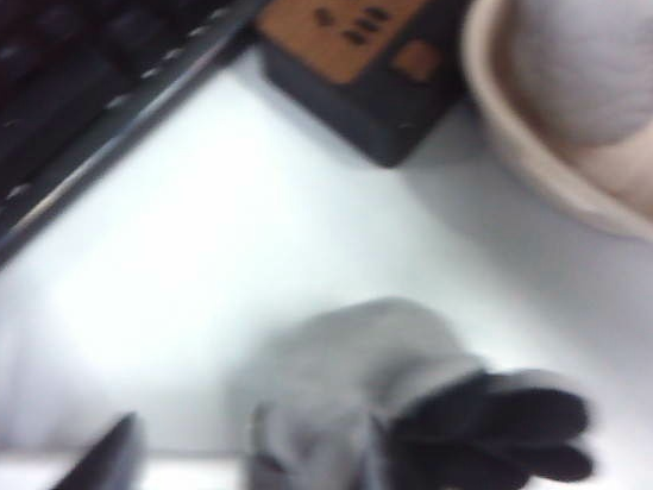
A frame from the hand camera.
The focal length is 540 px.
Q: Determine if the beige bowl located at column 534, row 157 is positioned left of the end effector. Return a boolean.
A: false
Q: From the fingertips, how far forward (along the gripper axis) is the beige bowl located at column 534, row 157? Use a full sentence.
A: Only counting the approach direction, the beige bowl located at column 534, row 157 is forward of the fingertip plane by 82 millimetres.
